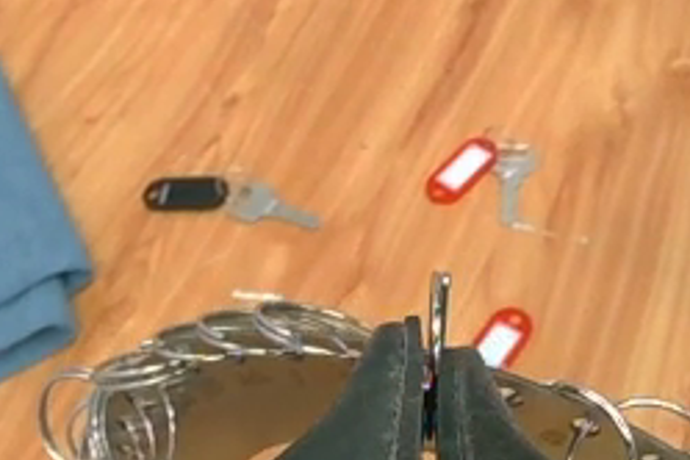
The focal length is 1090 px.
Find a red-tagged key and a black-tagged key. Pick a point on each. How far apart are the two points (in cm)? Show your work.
Red-tagged key: at (478, 153), depth ≈ 59.9 cm
Black-tagged key: at (181, 189), depth ≈ 59.6 cm
Difference in the image plane ≈ 16.4 cm
Depth difference = 59.9 − 59.6 = 0.3 cm
Straight-line distance = √(difference in the image plane² + depth difference²) = √(16.4² + 0.3²) = 16.4 cm
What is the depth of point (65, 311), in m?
0.542
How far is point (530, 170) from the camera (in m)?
0.592
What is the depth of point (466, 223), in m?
0.575
